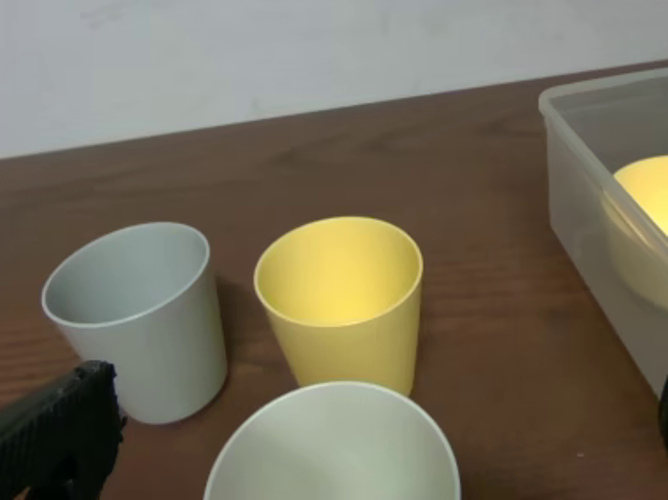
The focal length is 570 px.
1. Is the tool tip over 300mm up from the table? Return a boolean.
false
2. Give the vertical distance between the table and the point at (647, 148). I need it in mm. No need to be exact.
50mm
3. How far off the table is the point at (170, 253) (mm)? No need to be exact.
71mm
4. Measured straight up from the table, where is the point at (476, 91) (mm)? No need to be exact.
0mm
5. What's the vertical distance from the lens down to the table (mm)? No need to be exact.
251mm
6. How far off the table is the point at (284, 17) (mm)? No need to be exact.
103mm
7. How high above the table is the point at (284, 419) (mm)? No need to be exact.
77mm
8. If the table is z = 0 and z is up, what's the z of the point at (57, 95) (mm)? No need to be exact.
58mm
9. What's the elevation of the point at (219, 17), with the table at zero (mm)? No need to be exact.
111mm
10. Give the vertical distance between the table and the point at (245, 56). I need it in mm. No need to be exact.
71mm
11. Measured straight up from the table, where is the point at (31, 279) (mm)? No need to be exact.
0mm
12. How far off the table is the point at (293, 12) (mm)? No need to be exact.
106mm
